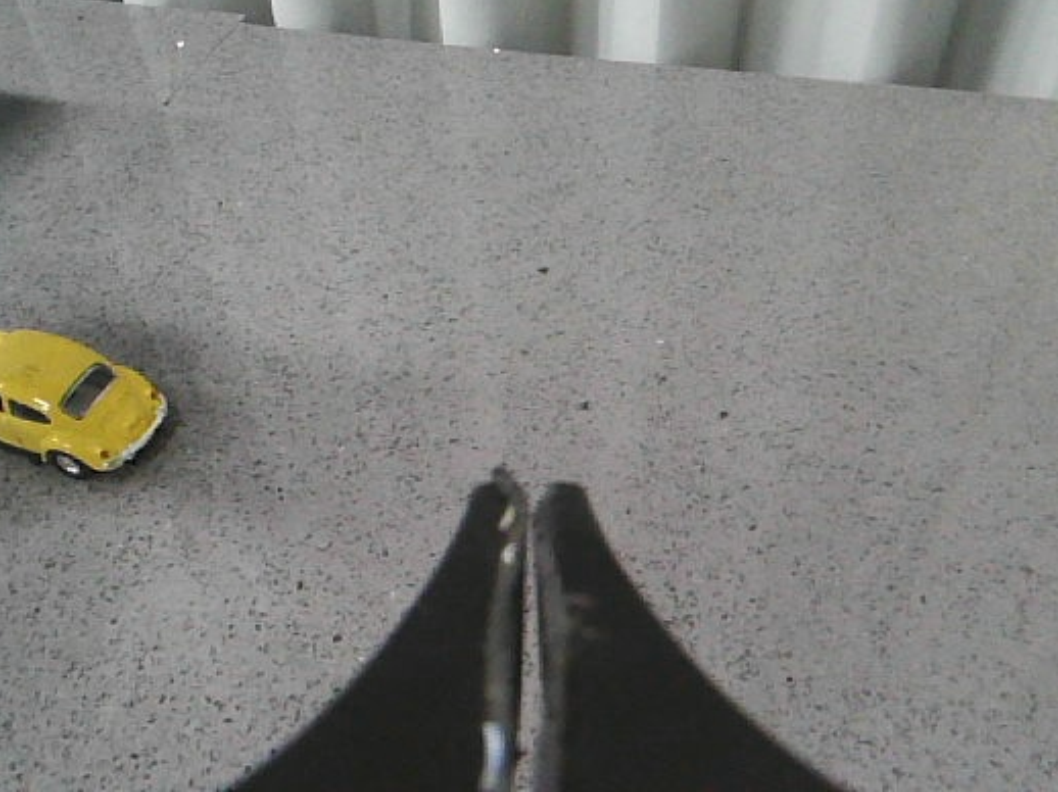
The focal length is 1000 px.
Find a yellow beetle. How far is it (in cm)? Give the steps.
Position in the image: (37, 392)
Opposite edges: (23, 447), (60, 336)
Apparent size = √((60 - 23)² + (447 - 336)²) = 117 px
Physical size ≈ 4.7 cm
Distance = focal length · physical size / apparent size = 1000 · 4.7 / 117 = 40.2 cm
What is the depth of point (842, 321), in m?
0.475
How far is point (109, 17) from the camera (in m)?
0.717
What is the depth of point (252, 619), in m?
0.367
